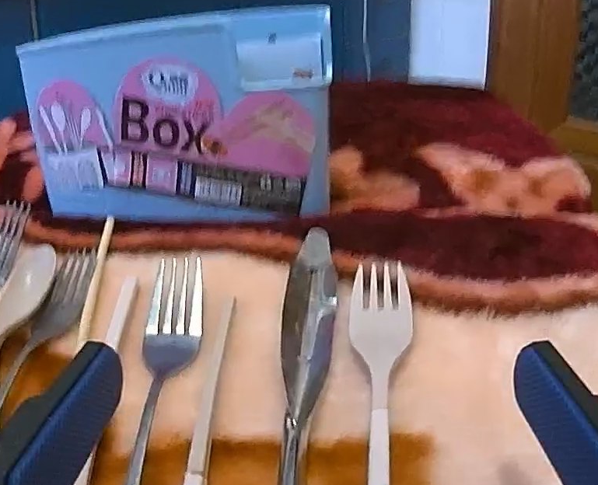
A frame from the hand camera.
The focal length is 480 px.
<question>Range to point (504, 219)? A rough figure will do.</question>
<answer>Approx. 10 in</answer>
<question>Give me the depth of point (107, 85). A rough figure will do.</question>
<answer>Approx. 9 in</answer>
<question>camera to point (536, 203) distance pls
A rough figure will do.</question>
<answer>Approx. 11 in</answer>
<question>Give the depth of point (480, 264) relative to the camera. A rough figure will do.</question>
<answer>Approx. 8 in</answer>
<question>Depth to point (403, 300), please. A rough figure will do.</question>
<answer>Approx. 8 in</answer>
